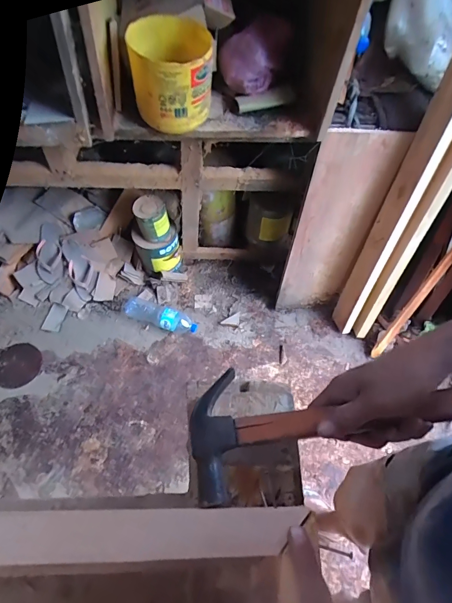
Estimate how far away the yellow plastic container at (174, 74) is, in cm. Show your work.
Endpoints: (169, 14), (169, 134)
True span ≈ 24.8 cm
Apparent span = 134 - 14 = 120 px
Focal length ≈ 360 px
Depth = focal length · true span / apparent span = 360 · 24.8 / 120 = 74.4 cm
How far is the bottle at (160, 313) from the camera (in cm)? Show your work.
Endpoints: (124, 304), (196, 329)
True span ≈ 28.5 cm
Apparent span = √((196 - 124)² + (329 - 304)²) = 76 px
Depth = focal length · true span / apparent span = 360 · 28.5 / 76 = 135.0 cm
